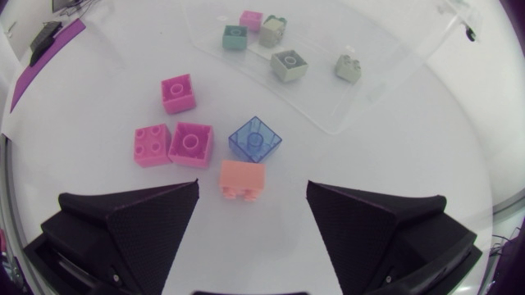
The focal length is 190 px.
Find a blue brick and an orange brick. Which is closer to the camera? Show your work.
Blue brick: pixel (255, 139), depth ≈ 15.2 cm
Orange brick: pixel (242, 176), depth ≈ 12.7 cm
Depths: 12.7 < 15.2
Closer to the camera: orange brick
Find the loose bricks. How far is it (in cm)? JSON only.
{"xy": [189, 144], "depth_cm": 15.0}
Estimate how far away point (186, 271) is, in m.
0.115
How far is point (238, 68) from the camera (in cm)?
21.5
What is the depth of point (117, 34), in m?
0.247
